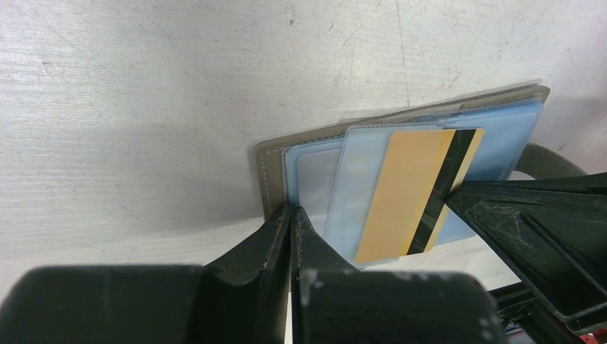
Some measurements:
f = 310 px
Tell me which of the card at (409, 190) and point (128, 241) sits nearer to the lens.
point (128, 241)
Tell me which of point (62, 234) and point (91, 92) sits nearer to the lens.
point (91, 92)
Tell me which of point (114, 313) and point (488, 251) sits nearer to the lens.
point (114, 313)
